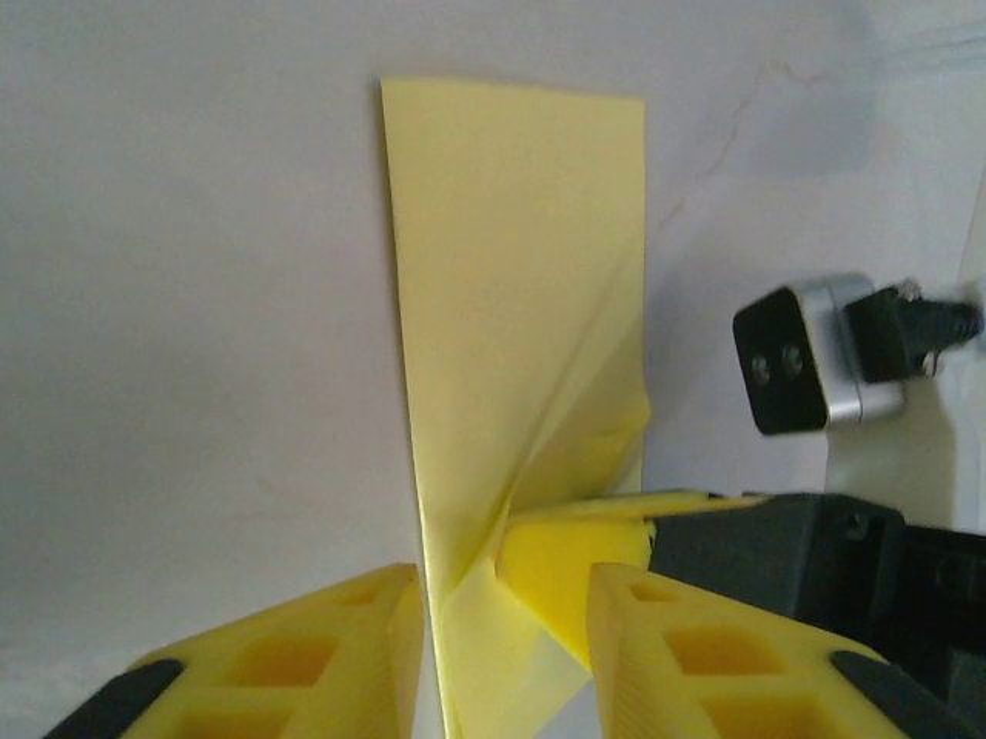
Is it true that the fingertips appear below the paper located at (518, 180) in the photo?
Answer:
Yes.
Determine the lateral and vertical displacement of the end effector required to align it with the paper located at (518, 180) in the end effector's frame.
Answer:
Shift 0.004 m to the right and 0.049 m up.
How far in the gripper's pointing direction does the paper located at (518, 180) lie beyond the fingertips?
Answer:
Looks like 0.088 m.
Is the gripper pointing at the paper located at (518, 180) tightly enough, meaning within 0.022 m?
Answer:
No
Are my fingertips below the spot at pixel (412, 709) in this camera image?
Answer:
No.
